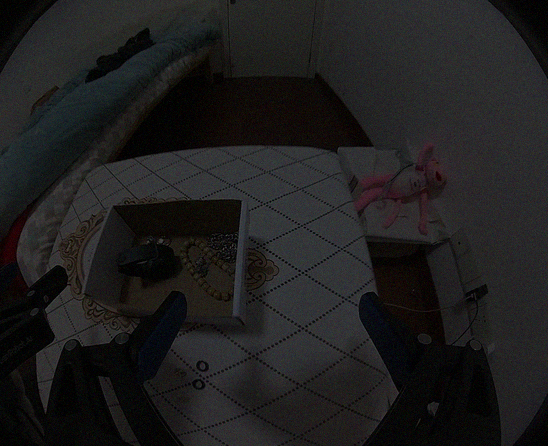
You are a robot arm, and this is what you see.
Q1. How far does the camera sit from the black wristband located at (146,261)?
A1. 207 millimetres.

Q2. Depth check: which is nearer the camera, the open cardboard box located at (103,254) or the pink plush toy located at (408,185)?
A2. The open cardboard box.

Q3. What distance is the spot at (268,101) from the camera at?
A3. 1384 millimetres.

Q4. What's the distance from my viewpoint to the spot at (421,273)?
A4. 678 millimetres.

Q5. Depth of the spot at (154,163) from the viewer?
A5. 351 millimetres.

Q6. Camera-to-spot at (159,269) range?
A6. 227 millimetres.

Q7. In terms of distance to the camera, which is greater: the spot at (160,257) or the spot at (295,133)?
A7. The spot at (295,133).

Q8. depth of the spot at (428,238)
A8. 576 millimetres.

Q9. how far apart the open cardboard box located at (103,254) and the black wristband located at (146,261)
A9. 61 millimetres.

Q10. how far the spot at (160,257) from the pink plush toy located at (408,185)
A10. 731 millimetres.

